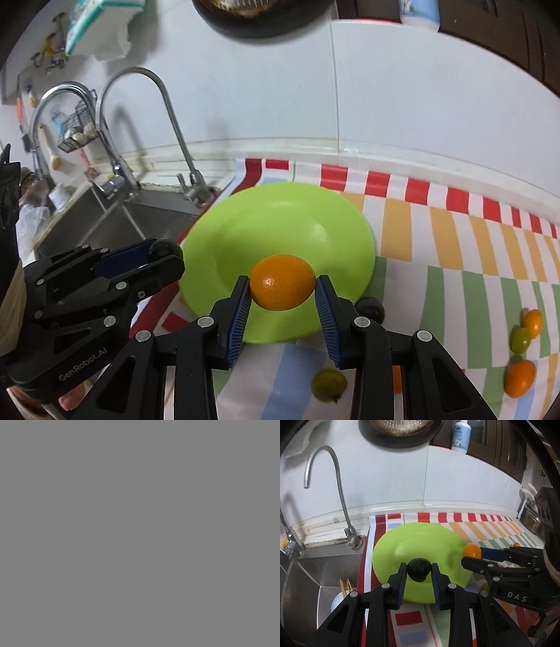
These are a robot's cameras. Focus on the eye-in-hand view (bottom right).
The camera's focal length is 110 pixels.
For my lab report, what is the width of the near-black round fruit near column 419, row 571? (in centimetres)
2.6 cm.
